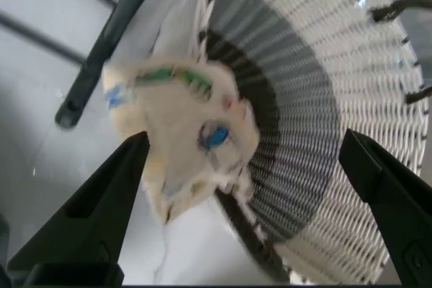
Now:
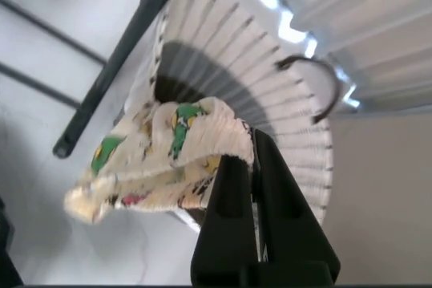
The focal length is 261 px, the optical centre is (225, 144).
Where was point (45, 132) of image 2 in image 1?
[43, 97]
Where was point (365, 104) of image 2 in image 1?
hidden
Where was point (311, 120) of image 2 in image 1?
[405, 97]
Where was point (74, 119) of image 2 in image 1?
[78, 80]
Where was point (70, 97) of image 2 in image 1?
[73, 50]
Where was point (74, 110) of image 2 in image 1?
[78, 67]
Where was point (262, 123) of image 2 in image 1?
[320, 93]
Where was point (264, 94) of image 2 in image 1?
[336, 55]
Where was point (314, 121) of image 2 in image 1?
[411, 99]
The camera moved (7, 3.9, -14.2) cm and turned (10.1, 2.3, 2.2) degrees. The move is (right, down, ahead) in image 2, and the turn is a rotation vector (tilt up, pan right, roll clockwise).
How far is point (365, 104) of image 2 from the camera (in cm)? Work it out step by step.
Match in image 1: hidden, so can't triangulate
Depth ≈ 140.6 cm
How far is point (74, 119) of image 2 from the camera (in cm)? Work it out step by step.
Match in image 1: (78, 80)
Lens distortion: small
With the camera's turn undone = (78, 80) rotated by (-10.1, -2.3, -2.2) degrees = (66, 132)
Disparity in y = 132 − 119 = 13 px
Pixels from centre = 132 − 144 = -12 px
Depth = (focal length × move down − pixels from centre × move ahead) / disparity = (261 × 3.9 − (-12) × (-14.2)) / 13 = (1017.9 − 170.4) / 13 = 847.5 / 13 = 65.2 cm
